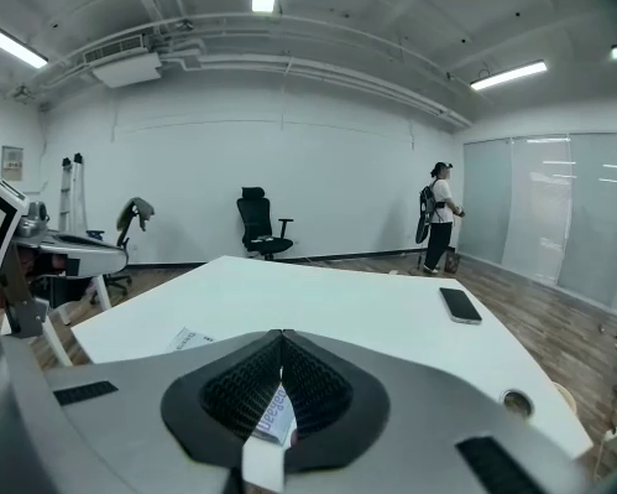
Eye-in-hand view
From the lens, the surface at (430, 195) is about two hundred forty-five centimetres away.
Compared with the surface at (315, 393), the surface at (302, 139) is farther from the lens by two hundred thirty-three centimetres.
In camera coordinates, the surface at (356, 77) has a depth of one hundred ninety-six centimetres.
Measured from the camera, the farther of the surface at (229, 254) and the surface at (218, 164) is the surface at (229, 254).
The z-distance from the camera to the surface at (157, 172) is one hundred ninety-three centimetres.
